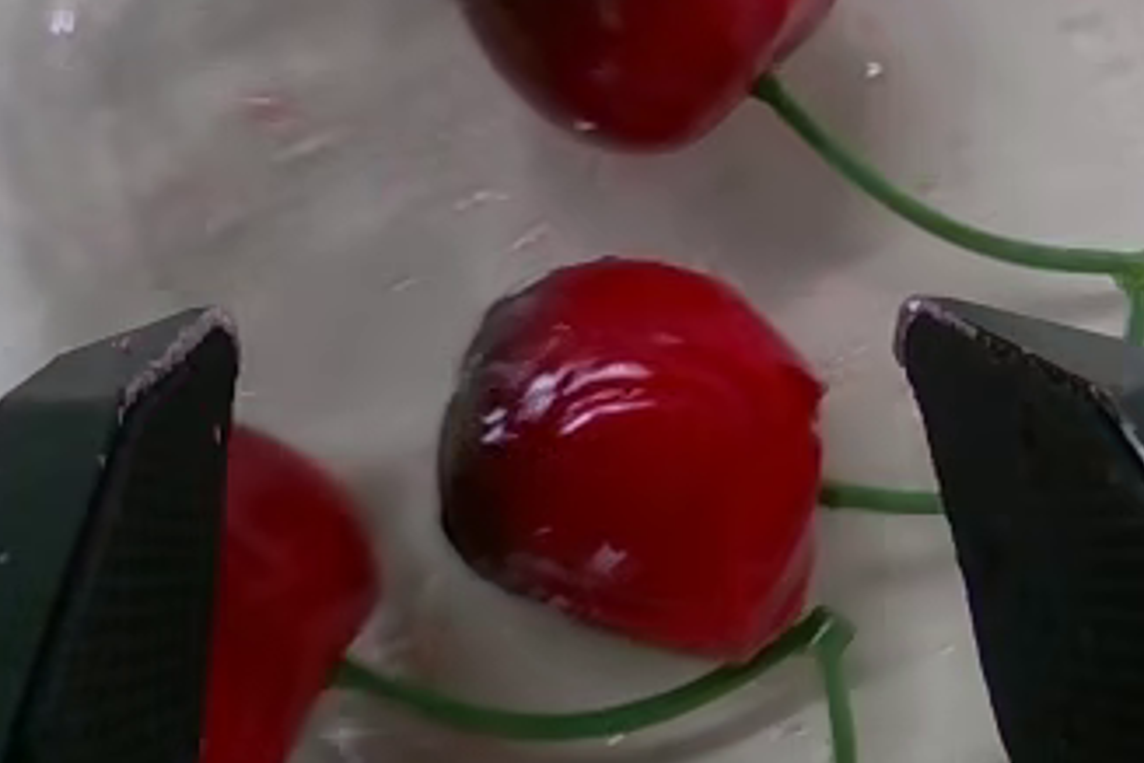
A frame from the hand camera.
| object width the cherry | 2.9 cm |
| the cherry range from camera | 9.6 cm |
